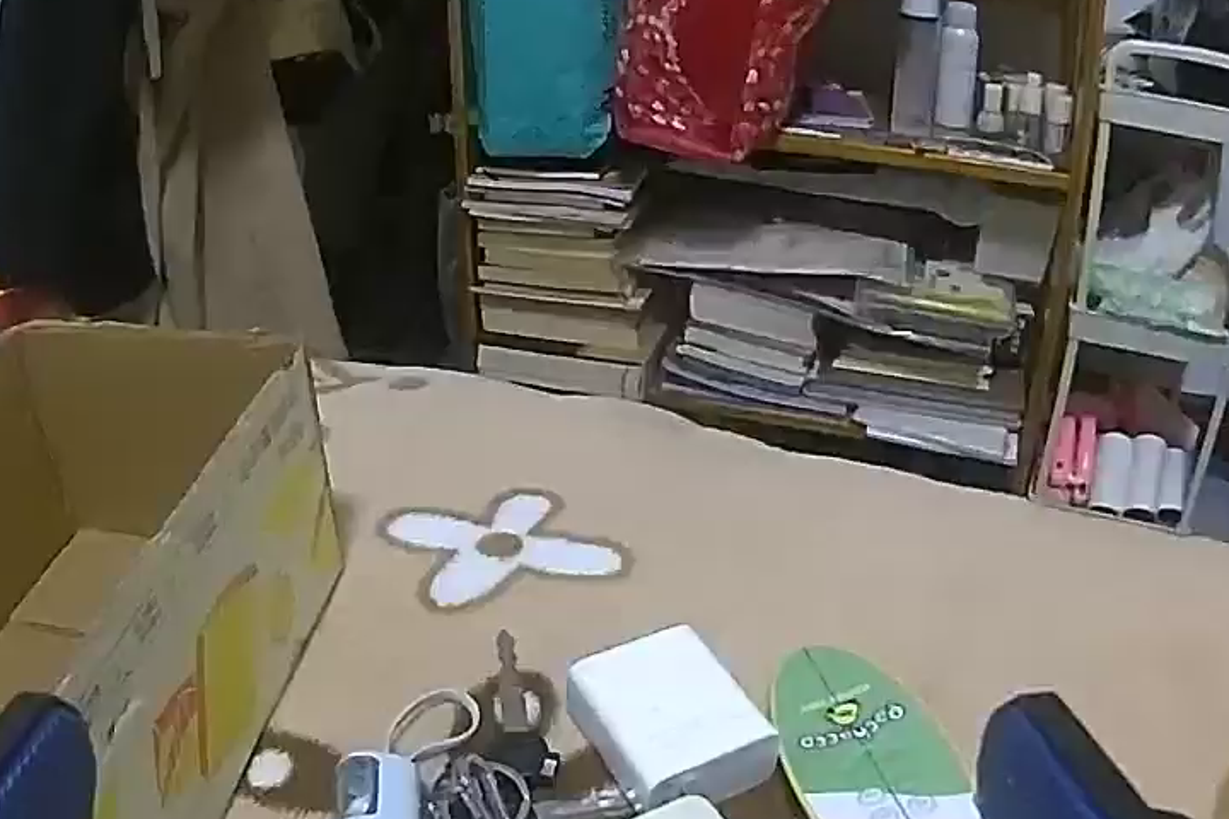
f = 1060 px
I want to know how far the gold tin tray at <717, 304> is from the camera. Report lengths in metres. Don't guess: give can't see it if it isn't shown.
can't see it
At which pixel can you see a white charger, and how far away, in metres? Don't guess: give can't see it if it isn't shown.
<669, 717>, 0.34 meters
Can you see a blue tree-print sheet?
No.
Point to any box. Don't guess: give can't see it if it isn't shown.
<217, 666>
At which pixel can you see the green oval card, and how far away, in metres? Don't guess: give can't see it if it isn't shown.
<874, 802>, 0.31 meters
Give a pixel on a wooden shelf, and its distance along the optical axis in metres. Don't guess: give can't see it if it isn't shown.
<944, 159>, 0.99 meters
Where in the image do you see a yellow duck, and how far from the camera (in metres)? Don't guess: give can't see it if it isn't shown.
can't see it
